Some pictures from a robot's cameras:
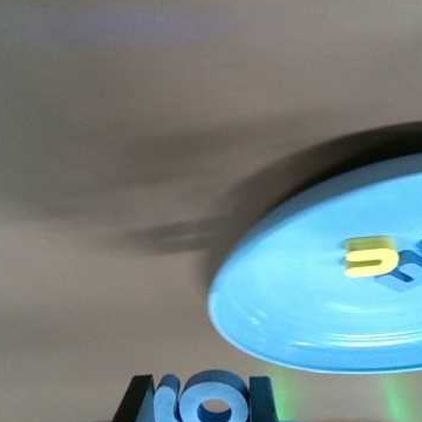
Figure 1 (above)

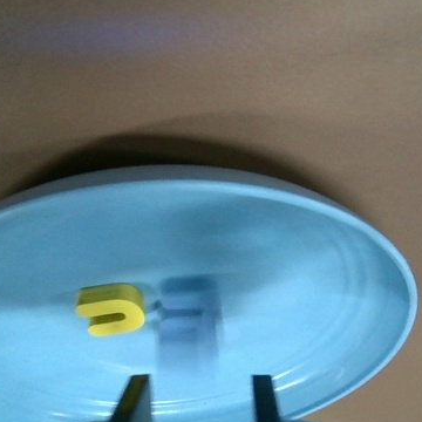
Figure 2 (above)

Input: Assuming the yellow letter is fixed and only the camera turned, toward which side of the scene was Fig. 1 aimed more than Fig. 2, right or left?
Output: left
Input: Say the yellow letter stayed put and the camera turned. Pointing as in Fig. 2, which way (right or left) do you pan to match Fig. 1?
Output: left
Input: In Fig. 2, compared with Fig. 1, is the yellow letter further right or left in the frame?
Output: left
